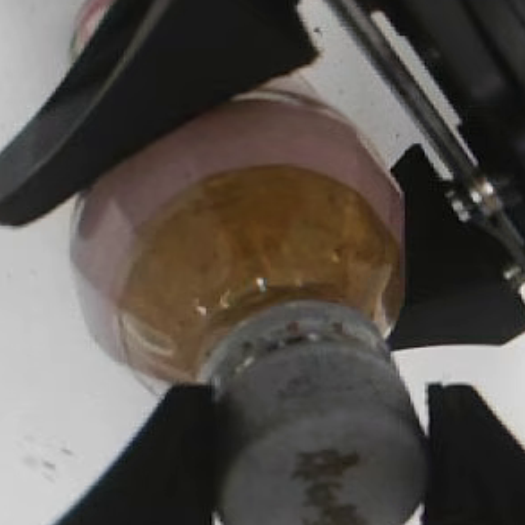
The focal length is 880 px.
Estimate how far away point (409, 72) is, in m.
0.165
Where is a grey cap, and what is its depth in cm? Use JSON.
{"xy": [321, 454], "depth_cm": 10.8}
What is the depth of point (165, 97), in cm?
13.9
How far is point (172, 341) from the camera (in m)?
0.137
